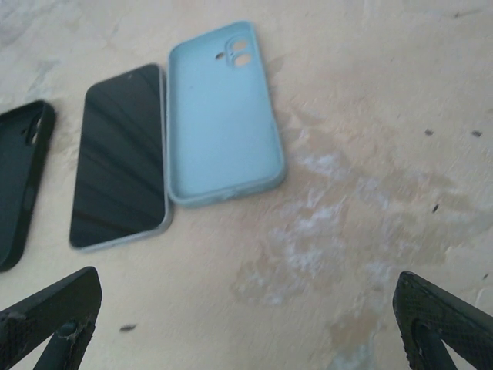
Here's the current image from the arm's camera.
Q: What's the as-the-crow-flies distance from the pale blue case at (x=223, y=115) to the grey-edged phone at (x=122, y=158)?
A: 78 millimeters
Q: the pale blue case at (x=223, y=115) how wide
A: 75 millimeters
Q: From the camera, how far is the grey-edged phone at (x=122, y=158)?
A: 214 millimeters
